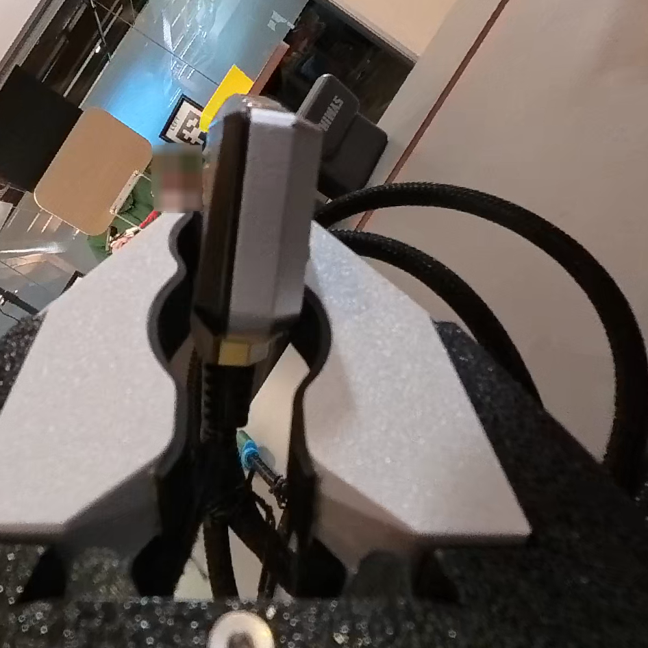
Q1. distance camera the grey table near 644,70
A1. 24.0 cm

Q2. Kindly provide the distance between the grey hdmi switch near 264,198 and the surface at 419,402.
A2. 3.9 cm

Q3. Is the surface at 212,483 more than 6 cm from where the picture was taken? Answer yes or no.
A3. yes

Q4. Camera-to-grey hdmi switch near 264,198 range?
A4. 8.6 cm

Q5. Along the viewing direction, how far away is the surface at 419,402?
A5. 8.4 cm

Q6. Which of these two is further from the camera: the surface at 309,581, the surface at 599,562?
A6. the surface at 309,581

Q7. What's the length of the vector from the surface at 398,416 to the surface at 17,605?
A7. 5.1 cm

